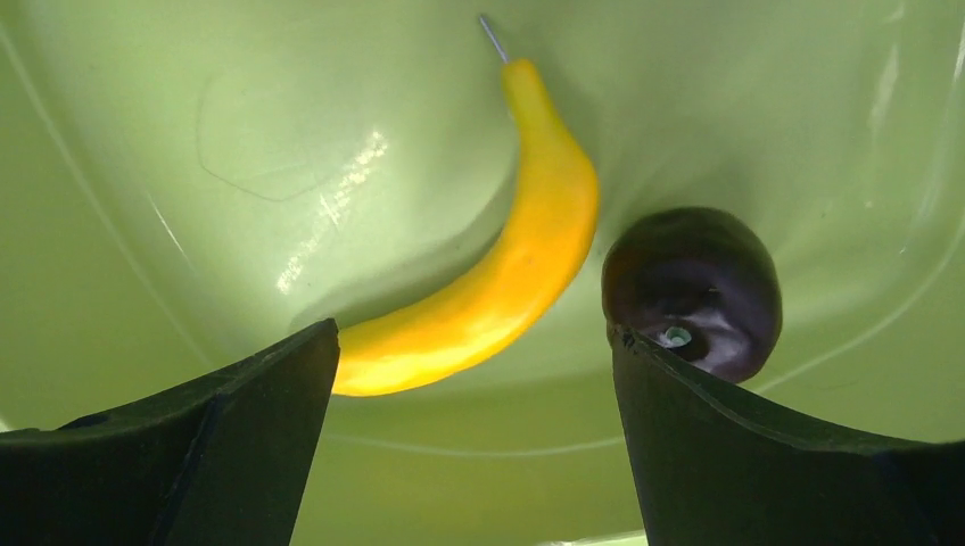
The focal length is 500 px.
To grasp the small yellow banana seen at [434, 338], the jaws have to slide left.
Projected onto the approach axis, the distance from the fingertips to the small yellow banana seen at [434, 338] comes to 19 mm.
